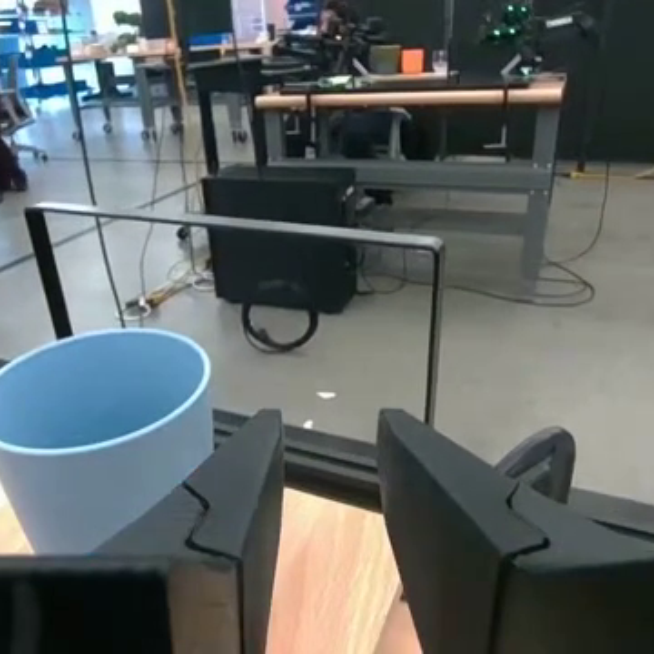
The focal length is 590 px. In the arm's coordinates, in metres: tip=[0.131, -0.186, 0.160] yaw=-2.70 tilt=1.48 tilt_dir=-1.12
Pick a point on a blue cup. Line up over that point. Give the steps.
Blue cup: pixel (99, 453)
Where the gripper would land: below the picture
Gap right in the picture ≈ -0.066 m
Gap up in the picture ≈ 0.046 m
Picture right, in the arm's axes = (cos(yaw), sin(yaw)) = (cos(-2.70), sin(-2.70)) = (-0.904, -0.427)
Picture up, in the arm's axes = (-sin(yaw), cos(yaw)) = (0.427, -0.904)
Move = gap right × picture right + gap up × picture up = -0.066 × (-0.904, -0.427) + 0.046 × (0.427, -0.904) = (0.079, -0.013) m
New position = tip + move = (0.131, -0.186) + (0.079, -0.013) = (0.210, -0.199) m
Length of the move = √(0.079² + (-0.013)²) = 0.080 m
Lined up before the move (within 0.02 m)? 0.080 ≥ 0.02, so no
